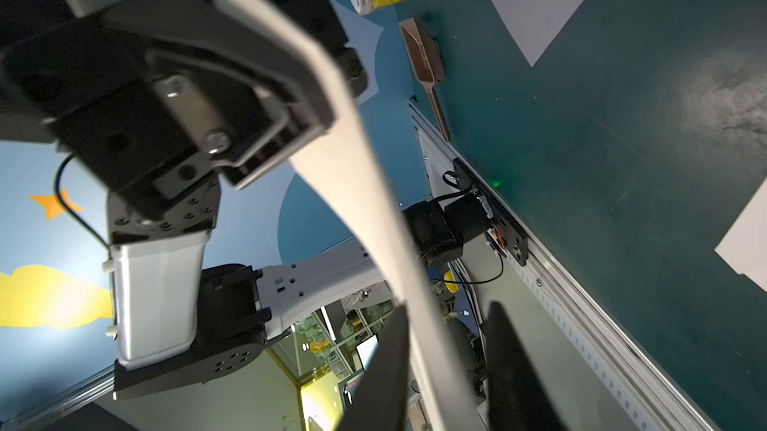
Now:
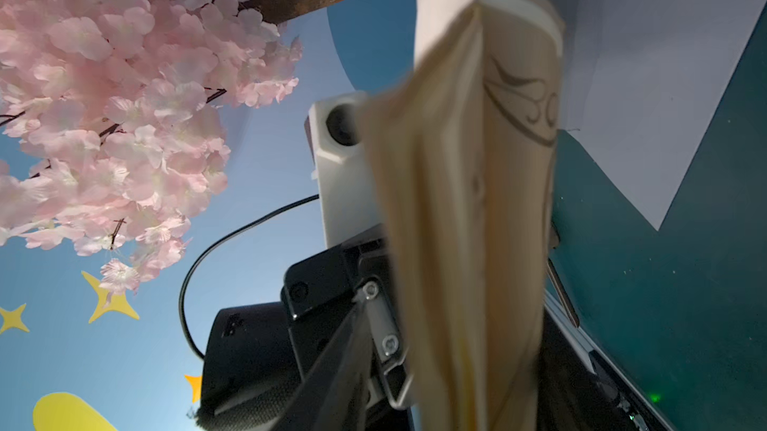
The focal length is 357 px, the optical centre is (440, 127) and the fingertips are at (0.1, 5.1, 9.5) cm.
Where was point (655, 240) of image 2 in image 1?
[527, 74]
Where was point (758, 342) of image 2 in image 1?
[576, 140]
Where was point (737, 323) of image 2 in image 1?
[568, 130]
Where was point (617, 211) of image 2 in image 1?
[502, 49]
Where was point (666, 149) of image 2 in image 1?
[557, 0]
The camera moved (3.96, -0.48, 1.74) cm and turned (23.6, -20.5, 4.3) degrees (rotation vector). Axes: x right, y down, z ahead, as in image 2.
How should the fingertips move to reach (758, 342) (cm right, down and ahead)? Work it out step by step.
In image 1: (576, 140)
Lens distortion: small, but non-square pixels can throw off triangulation
Depth ≈ 21.0 cm
Right of the camera ≈ 18.7 cm
Down from the camera ≈ 11.9 cm
Offset = (right, down, depth) - fingertips = (18.7, 11.9, 21.0) - (0.1, 5.1, 9.5) = (18.6, 6.8, 11.5) cm
Between the fingers? no
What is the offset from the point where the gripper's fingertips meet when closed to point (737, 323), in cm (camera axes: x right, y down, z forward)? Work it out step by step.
In image 1: (568, 130)
Lens distortion: small
With the camera's turn undone = (568, 130) rotated by (-23.6, 20.5, -4.3) degrees = (775, 290)
Disparity in x = 775 - 737 = 38 px
Pixels from centre = 775 - 440 = 335 px
Depth = (focal length × move right - pixels from centre × move ahead) / disparity = (357 × 3.96 - 335 × 1.74) / 38 = (1413.72 - 582.9) / 38 = 830.82 / 38 = 21.9 cm
Right of the camera ≈ 18.2 cm
Down from the camera ≈ 11.4 cm
Offset = (right, down, depth) - fingertips = (18.2, 11.4, 21.9) - (0.1, 5.1, 9.5) = (18.1, 6.3, 12.4) cm
Between the fingers? no
